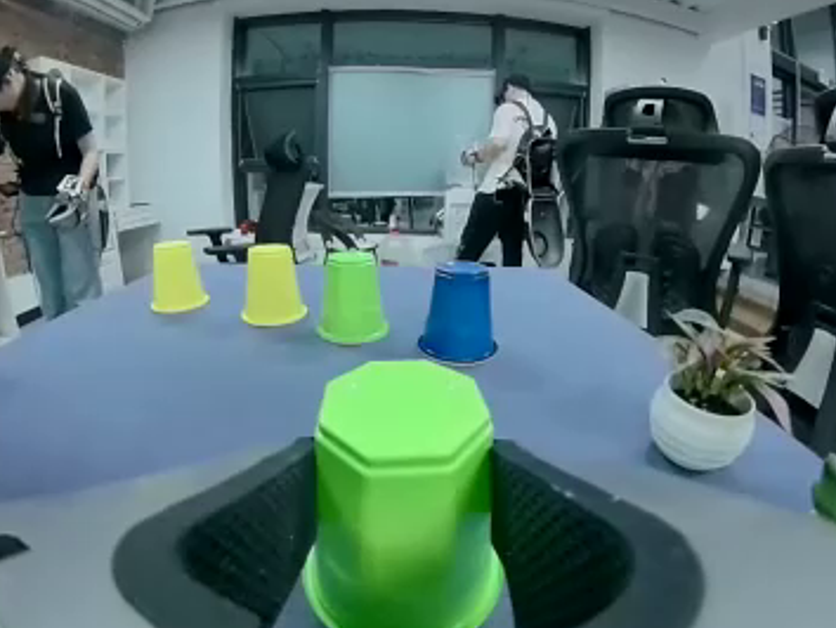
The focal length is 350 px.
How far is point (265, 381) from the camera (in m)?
0.263
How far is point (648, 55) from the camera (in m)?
2.710
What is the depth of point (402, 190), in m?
3.499
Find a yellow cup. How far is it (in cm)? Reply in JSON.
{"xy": [275, 305], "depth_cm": 36.7}
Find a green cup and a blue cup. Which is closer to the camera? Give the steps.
Green cup: pixel (402, 570), depth ≈ 8.1 cm
Blue cup: pixel (459, 324), depth ≈ 30.1 cm
Depths: 8.1 < 30.1
Closer: green cup
